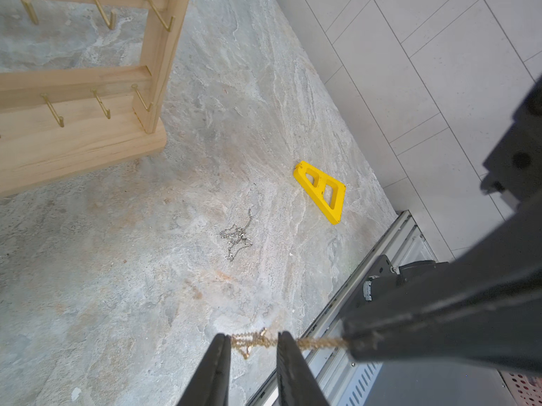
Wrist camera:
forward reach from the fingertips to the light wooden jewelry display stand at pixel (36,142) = 187 mm
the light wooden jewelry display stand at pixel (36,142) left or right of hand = left
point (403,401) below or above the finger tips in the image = below
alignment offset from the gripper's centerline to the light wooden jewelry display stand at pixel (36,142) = 228 mm to the left; 33 mm up
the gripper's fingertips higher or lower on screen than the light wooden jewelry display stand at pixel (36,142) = lower
